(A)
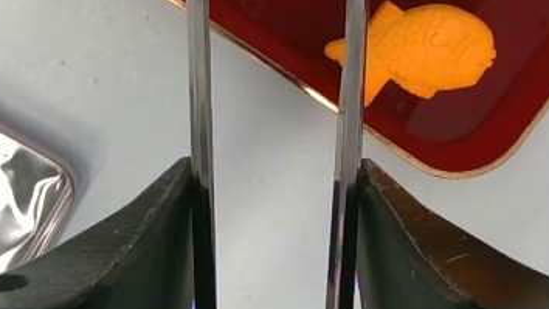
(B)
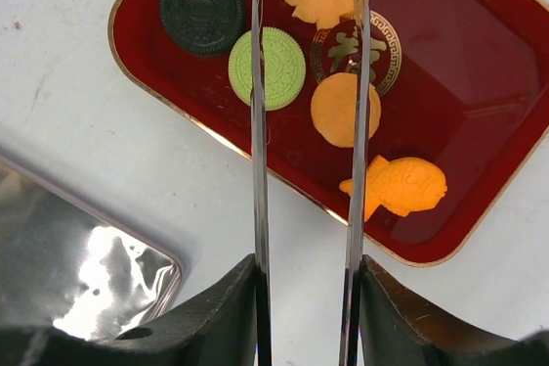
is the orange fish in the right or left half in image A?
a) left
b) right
b
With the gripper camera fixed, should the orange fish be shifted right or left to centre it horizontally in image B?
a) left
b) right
a
